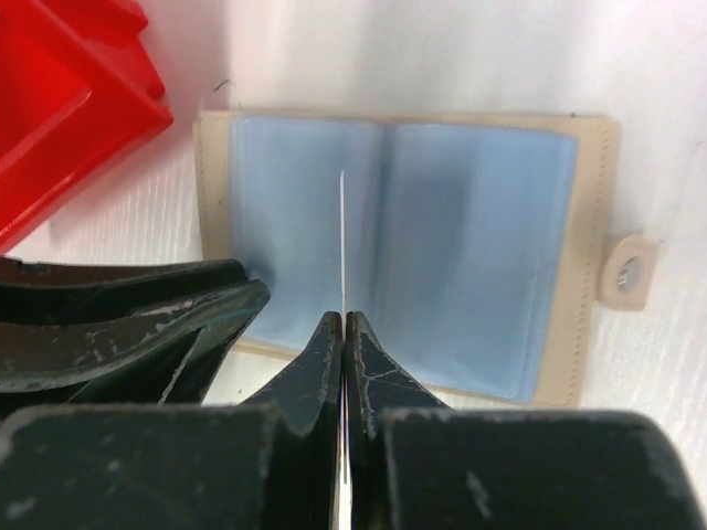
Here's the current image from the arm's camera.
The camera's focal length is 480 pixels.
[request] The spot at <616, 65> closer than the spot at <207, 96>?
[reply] Yep
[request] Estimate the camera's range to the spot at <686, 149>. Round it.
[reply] 16 cm
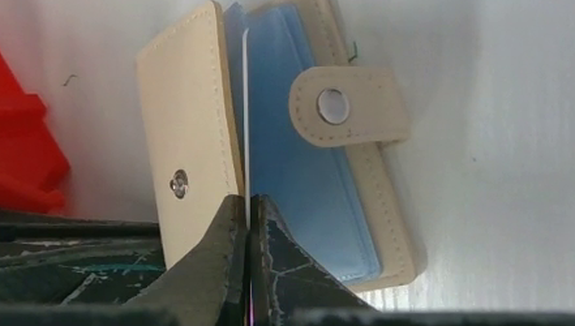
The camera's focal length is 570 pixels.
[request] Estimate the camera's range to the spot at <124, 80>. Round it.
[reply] 24 cm
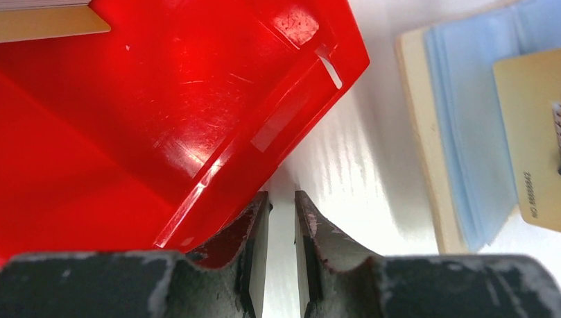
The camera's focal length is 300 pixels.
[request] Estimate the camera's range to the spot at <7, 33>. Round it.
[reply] 12 cm
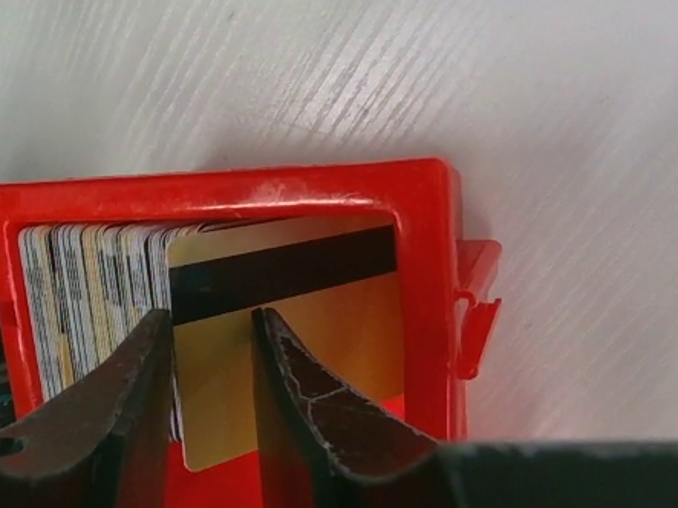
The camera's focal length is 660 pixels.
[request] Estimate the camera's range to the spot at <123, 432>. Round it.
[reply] 8 cm
